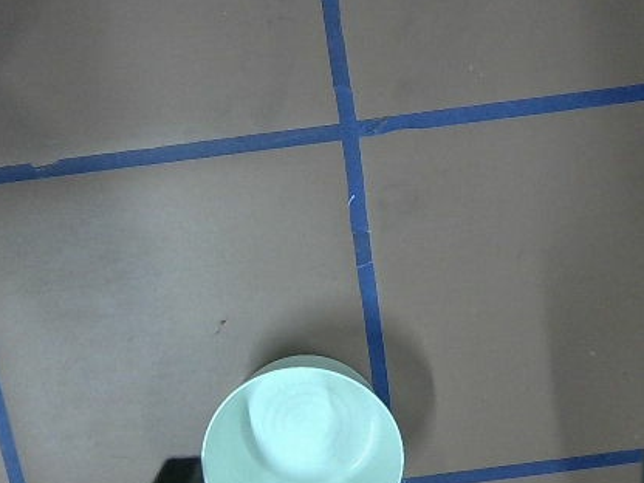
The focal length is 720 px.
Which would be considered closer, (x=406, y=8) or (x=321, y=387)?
(x=406, y=8)

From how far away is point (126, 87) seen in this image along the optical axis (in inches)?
16.75

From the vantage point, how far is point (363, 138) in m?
0.427

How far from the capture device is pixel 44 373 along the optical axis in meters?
0.475

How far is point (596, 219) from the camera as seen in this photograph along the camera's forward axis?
433mm

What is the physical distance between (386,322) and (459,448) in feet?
0.332

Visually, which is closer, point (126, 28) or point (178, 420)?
point (126, 28)

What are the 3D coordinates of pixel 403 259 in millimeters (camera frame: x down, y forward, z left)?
(11, 445, -51)

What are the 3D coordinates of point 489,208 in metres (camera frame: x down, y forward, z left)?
(-0.020, 0.434, -0.103)

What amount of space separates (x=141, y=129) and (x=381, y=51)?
0.150m

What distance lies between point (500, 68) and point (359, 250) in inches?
5.46

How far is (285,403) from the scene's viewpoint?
47.3 cm

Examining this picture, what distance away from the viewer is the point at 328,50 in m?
0.414

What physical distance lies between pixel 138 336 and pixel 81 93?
0.506 ft

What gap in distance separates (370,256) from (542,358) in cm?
13.1

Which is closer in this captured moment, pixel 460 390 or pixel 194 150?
pixel 194 150

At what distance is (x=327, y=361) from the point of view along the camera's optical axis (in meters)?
0.453

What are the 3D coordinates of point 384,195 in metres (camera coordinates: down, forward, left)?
(-0.028, 0.435, -0.038)

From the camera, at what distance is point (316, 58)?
1.364ft

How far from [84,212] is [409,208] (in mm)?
198

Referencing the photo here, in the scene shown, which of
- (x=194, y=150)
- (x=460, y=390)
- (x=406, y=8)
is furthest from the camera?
(x=460, y=390)

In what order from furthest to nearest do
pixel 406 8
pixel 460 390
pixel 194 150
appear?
pixel 460 390 → pixel 194 150 → pixel 406 8

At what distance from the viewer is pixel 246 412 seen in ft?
1.554
